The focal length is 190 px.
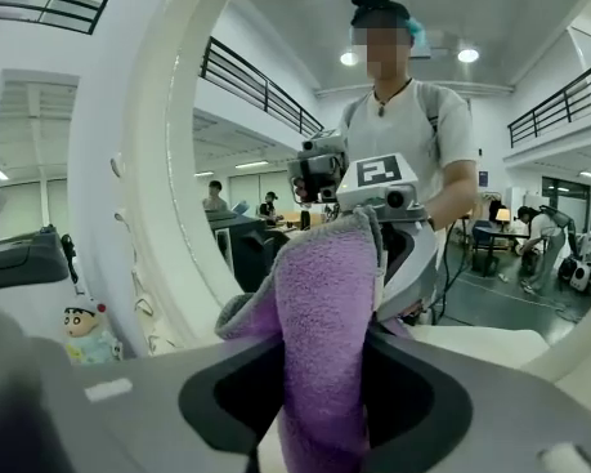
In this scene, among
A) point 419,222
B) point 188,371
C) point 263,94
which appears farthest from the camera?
point 263,94

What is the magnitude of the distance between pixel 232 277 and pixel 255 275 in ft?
2.687

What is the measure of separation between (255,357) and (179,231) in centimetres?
14.8

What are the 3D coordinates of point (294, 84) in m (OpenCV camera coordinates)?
(-0.147, -3.649, 4.053)

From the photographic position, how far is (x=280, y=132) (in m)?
3.827

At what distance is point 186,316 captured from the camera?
0.539 feet

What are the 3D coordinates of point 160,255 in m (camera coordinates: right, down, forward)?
(-0.123, 0.017, 0.164)

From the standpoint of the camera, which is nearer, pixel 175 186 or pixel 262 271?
pixel 175 186

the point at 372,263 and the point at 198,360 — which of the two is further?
the point at 372,263

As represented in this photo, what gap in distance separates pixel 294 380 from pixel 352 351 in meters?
0.034

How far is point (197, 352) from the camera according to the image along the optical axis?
0.072m

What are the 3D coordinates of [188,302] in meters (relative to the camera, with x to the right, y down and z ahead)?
(-0.098, 0.058, 0.166)

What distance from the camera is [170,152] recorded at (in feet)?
0.580

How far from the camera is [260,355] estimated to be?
7.7 centimetres

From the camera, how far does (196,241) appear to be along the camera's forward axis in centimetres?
18.6

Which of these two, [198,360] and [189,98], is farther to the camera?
[189,98]

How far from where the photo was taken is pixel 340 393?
0.257 feet

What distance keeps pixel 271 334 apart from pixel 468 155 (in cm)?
53.9

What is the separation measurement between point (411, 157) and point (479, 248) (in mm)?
3792

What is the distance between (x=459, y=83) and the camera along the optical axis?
10.454 ft

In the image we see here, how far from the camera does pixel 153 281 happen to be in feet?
0.547

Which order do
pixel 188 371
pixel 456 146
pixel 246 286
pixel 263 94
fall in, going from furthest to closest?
pixel 263 94 > pixel 246 286 > pixel 456 146 > pixel 188 371

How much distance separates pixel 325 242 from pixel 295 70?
18.460 ft
